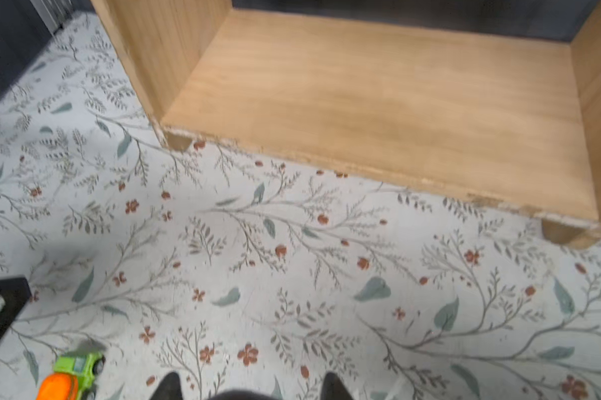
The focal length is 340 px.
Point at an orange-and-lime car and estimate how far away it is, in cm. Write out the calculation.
Position in the image: (67, 394)
Edge pixels: (44, 379), (94, 392)
Apparent size = √((94 − 44)² + (392 − 379)²) = 52 px
Actual size ≈ 4.0 cm
Depth = focal length × actual size / apparent size = 340 × 4.0 / 52 = 26.2 cm
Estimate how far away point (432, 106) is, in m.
0.315
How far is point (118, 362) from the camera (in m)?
0.295
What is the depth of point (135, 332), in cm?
30.6
